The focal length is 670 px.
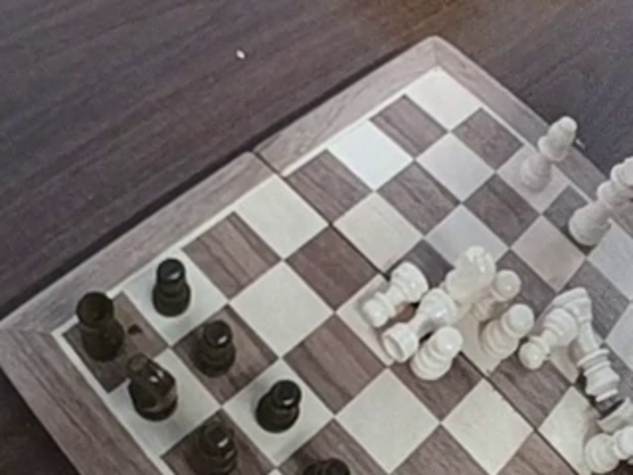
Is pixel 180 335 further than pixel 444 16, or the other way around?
pixel 444 16

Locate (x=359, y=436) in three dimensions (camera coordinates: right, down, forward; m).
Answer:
(0.017, 0.074, 0.243)

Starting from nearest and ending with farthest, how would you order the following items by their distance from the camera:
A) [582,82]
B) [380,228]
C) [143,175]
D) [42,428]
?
[42,428], [380,228], [143,175], [582,82]

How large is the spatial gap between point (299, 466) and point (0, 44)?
11.28 inches

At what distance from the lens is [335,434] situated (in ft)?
0.794

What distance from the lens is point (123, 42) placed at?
0.359 meters

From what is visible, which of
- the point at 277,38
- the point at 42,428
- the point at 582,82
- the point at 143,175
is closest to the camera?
the point at 42,428

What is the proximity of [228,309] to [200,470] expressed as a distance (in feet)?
0.214

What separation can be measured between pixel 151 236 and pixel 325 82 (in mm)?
150

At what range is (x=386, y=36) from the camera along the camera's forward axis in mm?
397

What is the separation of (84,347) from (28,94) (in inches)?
6.43

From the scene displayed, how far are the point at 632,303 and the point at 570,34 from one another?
22.4cm

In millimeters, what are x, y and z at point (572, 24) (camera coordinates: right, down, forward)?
(188, -152, 446)

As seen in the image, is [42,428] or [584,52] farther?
[584,52]

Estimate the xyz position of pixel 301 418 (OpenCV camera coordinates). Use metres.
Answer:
(-0.005, 0.067, 0.243)

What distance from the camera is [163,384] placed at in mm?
212

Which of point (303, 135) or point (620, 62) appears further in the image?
point (620, 62)

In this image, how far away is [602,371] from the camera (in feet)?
0.857

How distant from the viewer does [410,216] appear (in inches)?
11.74

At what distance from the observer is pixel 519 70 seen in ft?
1.327

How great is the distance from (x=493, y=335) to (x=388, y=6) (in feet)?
0.788

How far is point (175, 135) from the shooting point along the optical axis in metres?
0.331

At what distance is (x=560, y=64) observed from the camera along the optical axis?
41.8cm
